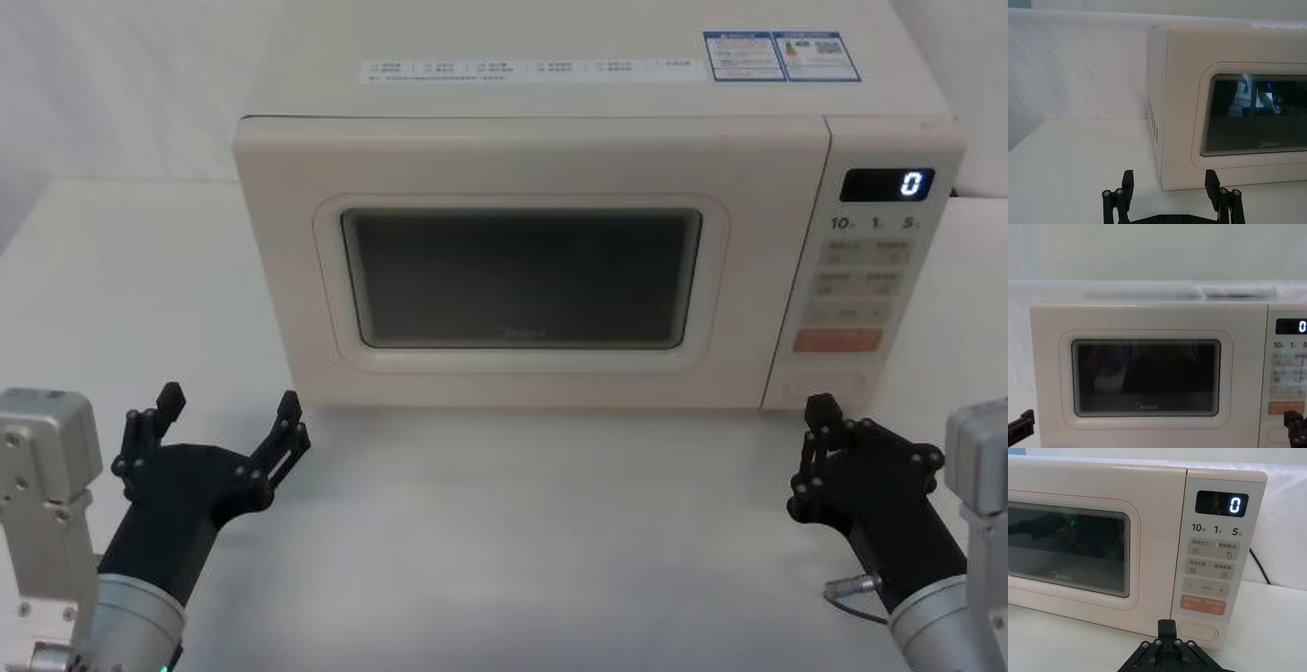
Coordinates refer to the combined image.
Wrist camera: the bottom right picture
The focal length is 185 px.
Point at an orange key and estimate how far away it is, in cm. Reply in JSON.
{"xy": [1204, 604], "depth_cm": 23.9}
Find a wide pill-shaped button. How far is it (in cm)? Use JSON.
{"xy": [1197, 631], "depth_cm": 25.7}
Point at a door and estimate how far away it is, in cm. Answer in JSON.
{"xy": [1078, 541], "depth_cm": 25.3}
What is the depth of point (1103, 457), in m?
0.56
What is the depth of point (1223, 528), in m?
0.20
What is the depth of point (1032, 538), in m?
0.27
